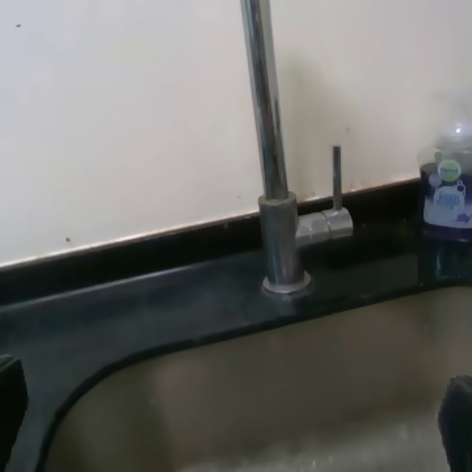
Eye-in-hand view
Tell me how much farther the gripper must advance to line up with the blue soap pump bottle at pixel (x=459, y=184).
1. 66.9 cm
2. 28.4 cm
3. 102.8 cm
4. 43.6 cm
2
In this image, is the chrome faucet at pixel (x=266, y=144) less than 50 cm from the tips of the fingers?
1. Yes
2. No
1
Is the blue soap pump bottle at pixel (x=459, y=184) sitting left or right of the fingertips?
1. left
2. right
2
